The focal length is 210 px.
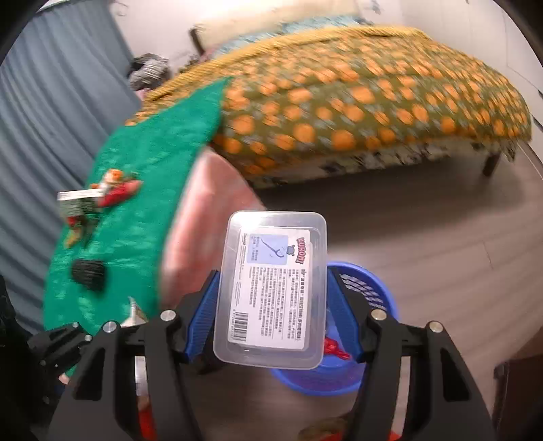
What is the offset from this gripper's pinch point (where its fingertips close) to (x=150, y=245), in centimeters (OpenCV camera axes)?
(-15.4, -1.0, 10.3)

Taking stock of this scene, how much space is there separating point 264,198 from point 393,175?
1.786 feet

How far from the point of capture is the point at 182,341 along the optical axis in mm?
64

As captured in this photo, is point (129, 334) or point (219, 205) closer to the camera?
point (129, 334)

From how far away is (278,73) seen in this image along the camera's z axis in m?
0.466

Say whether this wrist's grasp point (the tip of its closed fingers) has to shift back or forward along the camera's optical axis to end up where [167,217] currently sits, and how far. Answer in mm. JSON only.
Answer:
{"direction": "forward", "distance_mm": 122}

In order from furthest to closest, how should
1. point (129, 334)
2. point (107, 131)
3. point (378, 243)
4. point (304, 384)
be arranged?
point (107, 131)
point (378, 243)
point (304, 384)
point (129, 334)

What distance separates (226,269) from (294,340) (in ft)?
0.169

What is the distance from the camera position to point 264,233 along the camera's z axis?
11.6cm

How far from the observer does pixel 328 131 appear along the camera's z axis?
0.414 m

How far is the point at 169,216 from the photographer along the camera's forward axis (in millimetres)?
252

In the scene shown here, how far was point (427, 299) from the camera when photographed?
46.5 centimetres

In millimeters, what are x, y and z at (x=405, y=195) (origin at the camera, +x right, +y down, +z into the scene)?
(499, -106, 662)

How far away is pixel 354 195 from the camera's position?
736 mm

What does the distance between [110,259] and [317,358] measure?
33.0cm

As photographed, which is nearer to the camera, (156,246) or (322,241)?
(322,241)

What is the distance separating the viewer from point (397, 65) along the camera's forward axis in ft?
1.182

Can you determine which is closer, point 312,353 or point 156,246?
point 312,353

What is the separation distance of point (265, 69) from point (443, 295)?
3.031 feet

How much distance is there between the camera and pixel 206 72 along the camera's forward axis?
0.874m

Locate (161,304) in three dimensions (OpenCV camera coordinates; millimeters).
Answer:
(-123, 89, 197)

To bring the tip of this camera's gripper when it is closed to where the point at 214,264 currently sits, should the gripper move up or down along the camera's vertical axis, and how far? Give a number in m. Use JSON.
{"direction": "down", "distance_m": 0.032}

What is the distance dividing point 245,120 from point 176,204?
11.83 inches

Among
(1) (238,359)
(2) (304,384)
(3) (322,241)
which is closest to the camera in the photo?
(1) (238,359)

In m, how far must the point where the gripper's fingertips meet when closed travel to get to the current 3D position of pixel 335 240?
0.582

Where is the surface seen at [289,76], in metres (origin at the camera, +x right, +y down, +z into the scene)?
(0.047, -0.377, 0.435)

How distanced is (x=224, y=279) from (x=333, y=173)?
58.8 centimetres
